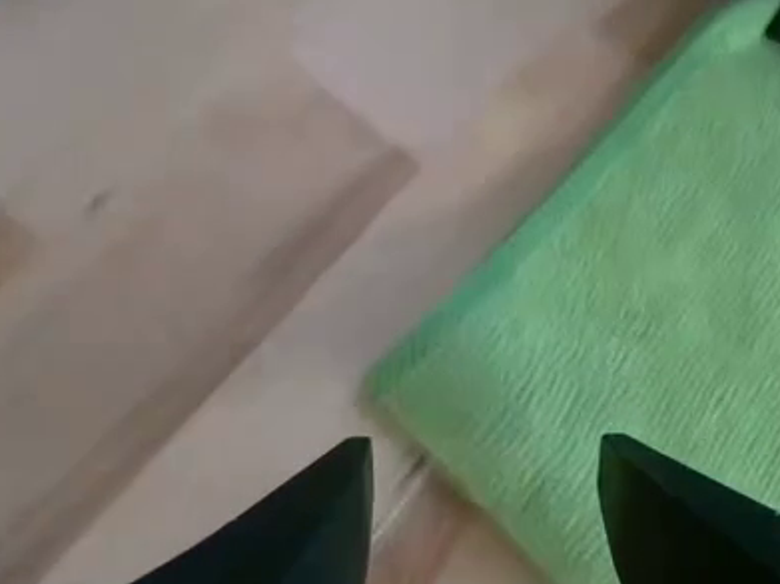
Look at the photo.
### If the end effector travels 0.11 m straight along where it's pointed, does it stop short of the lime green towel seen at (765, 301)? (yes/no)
no

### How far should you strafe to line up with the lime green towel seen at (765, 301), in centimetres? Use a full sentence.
The left-right offset of the lime green towel seen at (765, 301) with respect to the end effector is 7.7 cm right.

